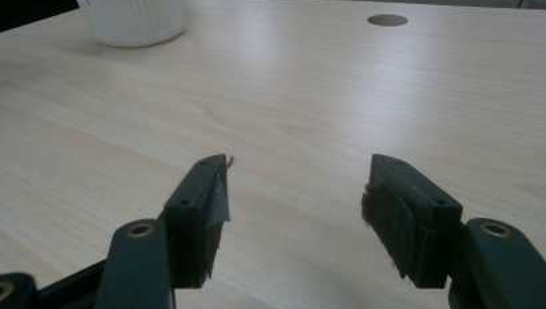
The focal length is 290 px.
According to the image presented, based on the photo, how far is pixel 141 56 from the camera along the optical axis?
403 millimetres

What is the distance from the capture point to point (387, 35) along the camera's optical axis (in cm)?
40.7

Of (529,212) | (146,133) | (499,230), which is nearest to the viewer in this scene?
(499,230)

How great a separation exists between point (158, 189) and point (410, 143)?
195 millimetres

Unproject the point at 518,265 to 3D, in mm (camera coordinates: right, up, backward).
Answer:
(48, -22, -56)

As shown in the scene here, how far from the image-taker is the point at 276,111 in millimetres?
276

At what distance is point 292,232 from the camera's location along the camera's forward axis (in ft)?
0.58

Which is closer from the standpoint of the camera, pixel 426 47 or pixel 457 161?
pixel 457 161

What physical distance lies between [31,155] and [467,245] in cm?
31.3

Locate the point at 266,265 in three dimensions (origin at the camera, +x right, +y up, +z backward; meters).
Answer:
(-0.003, -0.062, -0.161)

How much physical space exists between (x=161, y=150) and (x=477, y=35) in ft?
1.39

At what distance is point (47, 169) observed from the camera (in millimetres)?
233

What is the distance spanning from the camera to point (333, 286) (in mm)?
149

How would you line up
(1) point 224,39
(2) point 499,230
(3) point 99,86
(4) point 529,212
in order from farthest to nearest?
(1) point 224,39 > (3) point 99,86 > (4) point 529,212 > (2) point 499,230

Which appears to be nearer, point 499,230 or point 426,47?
point 499,230

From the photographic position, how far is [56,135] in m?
0.27

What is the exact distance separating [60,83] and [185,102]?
0.599 feet

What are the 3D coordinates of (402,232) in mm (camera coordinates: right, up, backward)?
(36, -21, -80)

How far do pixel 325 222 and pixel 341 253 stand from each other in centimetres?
2.2

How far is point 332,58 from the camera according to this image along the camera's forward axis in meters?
0.36

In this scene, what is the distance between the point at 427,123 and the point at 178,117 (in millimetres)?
225

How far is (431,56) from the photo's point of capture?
1.139 ft
